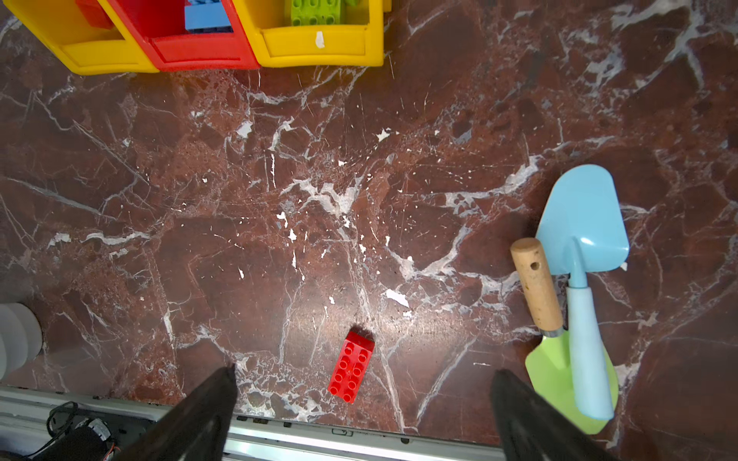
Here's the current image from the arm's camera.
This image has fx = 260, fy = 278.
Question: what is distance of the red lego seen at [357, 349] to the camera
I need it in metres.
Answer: About 0.275 metres.

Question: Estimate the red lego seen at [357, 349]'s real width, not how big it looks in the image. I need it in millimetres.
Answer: About 31 millimetres.

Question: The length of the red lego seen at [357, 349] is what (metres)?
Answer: About 0.067 metres.

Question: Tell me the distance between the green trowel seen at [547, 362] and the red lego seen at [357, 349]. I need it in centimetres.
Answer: About 18.1 centimetres.

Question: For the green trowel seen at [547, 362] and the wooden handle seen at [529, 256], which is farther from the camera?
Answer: The green trowel.

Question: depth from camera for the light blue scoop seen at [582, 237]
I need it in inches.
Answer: About 8.8 inches.

